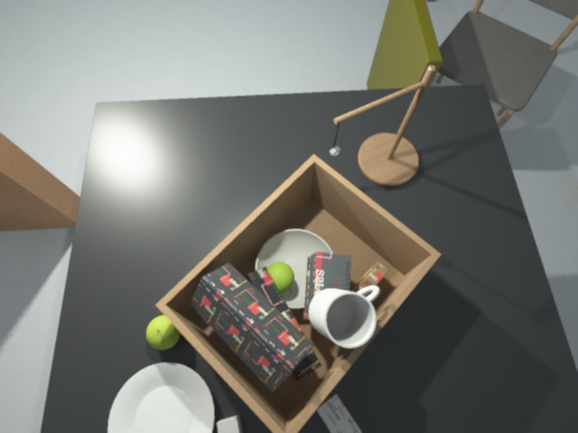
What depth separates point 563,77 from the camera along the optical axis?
7.077 ft

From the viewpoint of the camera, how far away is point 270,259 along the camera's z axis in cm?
80.0

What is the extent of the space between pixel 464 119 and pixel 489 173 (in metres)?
0.16

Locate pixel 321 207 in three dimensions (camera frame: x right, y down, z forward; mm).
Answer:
(77, -20, 866)

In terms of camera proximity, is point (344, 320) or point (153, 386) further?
point (153, 386)

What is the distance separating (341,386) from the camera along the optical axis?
726 millimetres

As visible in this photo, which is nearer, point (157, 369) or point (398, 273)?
point (157, 369)

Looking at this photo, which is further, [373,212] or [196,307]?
[373,212]

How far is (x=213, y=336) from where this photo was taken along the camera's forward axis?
2.487 ft

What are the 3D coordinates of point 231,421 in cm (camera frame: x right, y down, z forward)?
(-10.4, 37.3, 67.0)

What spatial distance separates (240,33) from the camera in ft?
7.50

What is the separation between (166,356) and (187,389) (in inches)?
3.06

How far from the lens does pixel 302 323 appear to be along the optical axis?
76.8 centimetres

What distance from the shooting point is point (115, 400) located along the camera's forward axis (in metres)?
0.70

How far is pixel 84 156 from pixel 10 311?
2.695 ft

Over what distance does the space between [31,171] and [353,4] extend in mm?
2079

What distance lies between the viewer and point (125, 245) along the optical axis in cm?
83.5
